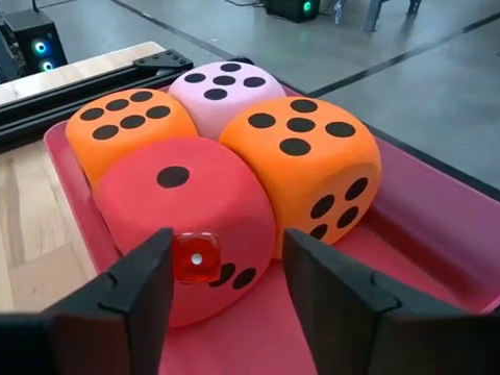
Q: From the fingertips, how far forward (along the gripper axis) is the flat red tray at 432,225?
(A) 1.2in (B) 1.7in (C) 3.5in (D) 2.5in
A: (C) 3.5in
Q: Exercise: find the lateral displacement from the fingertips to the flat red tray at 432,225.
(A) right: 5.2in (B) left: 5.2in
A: (A) right: 5.2in
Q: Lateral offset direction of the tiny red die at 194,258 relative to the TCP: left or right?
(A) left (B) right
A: (A) left
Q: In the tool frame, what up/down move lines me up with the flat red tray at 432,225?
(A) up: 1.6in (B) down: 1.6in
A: (B) down: 1.6in
